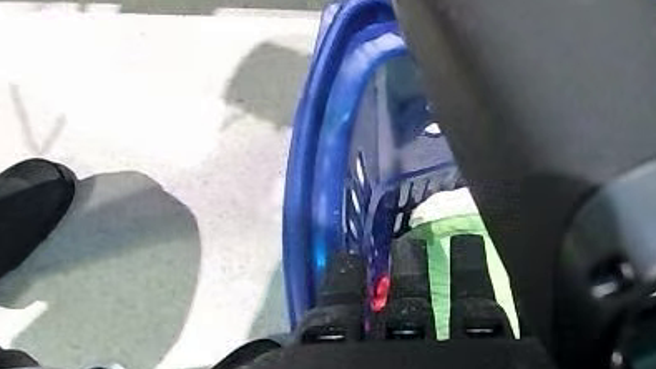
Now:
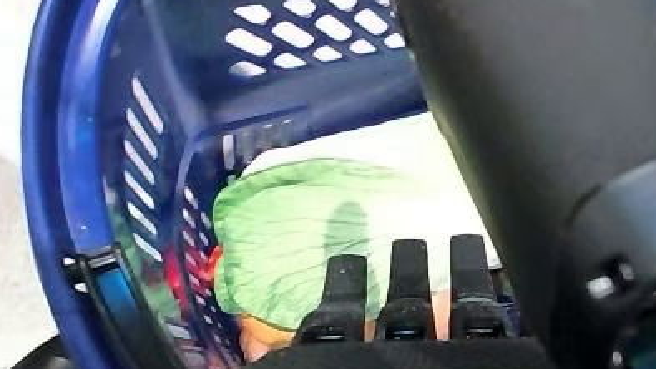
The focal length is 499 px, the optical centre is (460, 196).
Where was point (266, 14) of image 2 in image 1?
hidden
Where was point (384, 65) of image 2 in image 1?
hidden
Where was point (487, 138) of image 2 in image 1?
on the gripper
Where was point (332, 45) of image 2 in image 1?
hidden
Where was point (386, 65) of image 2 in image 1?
hidden
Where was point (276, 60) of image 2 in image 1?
hidden
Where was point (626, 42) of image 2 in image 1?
on the gripper
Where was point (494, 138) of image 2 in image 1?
on the gripper
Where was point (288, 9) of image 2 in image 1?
hidden
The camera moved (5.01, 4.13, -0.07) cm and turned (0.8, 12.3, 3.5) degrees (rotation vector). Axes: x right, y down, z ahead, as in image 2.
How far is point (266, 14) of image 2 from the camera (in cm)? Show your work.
In image 1: hidden, so can't triangulate
Depth ≈ 28.3 cm
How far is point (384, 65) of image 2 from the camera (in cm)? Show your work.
In image 1: hidden, so can't triangulate
Depth ≈ 38.4 cm
